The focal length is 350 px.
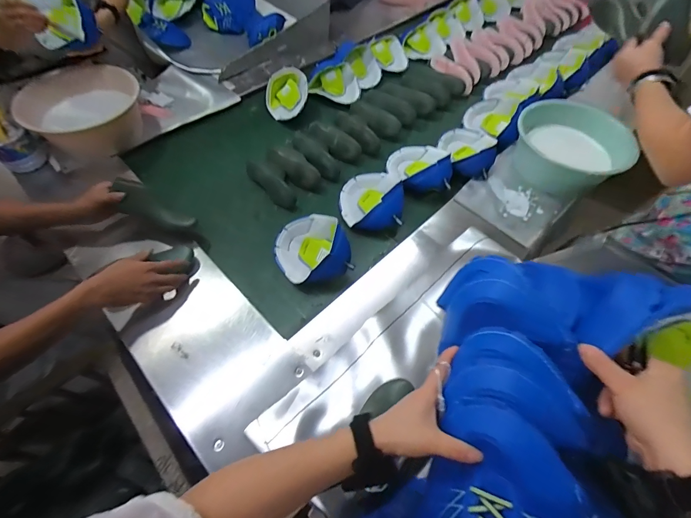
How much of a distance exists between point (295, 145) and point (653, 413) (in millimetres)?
1012

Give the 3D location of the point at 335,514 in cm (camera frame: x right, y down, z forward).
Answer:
(-1.6, 40.5, 54.7)

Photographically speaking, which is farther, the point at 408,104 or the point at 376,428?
the point at 408,104

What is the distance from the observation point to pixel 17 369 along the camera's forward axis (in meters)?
0.615

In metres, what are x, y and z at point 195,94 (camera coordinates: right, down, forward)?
(-0.496, -0.545, 1.141)

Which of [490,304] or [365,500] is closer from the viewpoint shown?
[490,304]

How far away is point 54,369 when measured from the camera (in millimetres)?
695

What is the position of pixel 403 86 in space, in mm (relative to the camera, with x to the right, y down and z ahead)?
(210, -618, 1237)

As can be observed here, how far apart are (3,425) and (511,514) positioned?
3.191 ft

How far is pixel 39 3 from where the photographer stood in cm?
76.8

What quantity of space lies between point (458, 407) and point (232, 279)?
1.998ft

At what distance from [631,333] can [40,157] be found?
1.369 metres

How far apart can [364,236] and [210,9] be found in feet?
3.437

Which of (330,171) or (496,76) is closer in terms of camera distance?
(330,171)

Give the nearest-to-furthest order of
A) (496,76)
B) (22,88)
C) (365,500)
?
(365,500)
(22,88)
(496,76)

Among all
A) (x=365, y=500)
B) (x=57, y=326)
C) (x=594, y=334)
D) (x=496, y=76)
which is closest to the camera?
(x=594, y=334)

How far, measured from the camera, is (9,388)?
64.8cm

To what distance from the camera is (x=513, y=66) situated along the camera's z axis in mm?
1339

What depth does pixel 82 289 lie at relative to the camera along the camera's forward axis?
25.93 inches

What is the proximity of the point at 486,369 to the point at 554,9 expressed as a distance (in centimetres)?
188.0

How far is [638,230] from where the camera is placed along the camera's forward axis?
0.771 meters

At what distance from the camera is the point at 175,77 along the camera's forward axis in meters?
1.110

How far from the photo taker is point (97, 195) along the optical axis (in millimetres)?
830
